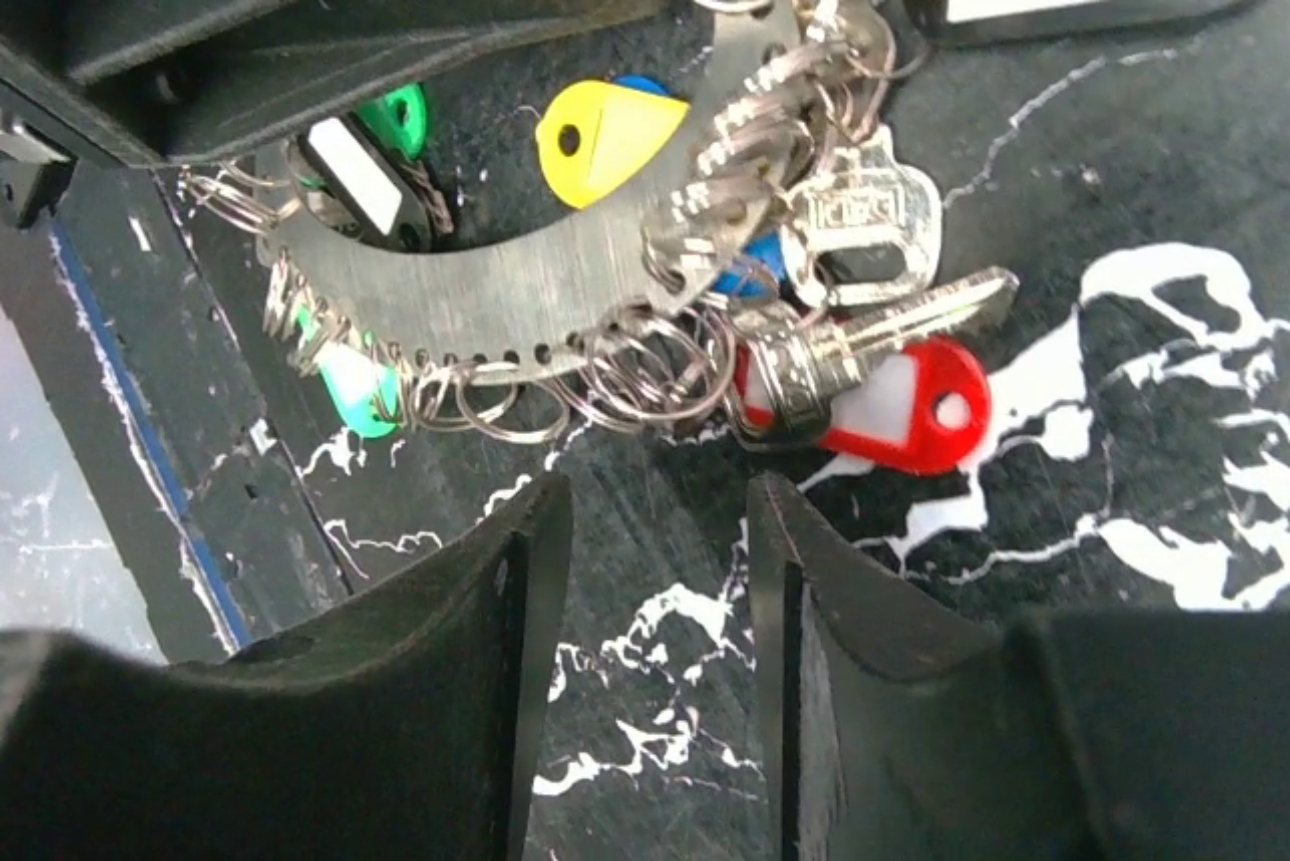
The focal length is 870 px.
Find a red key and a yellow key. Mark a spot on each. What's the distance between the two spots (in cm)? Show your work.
Red key: pixel (901, 402), depth ≈ 13.6 cm
Yellow key: pixel (600, 127), depth ≈ 15.2 cm
Difference across the image ≈ 6.8 cm
Depth difference = 15.2 - 13.6 = 1.6 cm
Distance = √(difference across the image² + depth difference²) = √(6.8² + 1.6²) = 7.0 cm
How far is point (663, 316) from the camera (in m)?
0.149
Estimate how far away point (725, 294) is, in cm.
14.5
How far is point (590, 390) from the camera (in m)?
0.171
